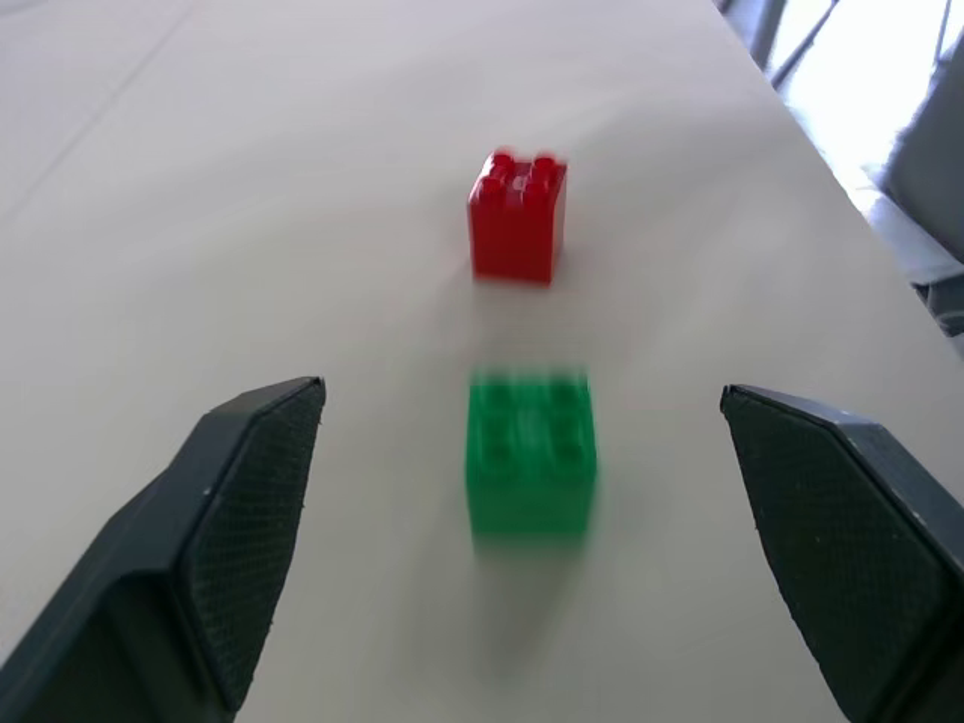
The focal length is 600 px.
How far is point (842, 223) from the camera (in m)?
0.25
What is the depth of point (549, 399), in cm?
15.7
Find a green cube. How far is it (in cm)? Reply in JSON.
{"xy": [530, 451], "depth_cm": 14.8}
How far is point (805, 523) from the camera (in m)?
0.08
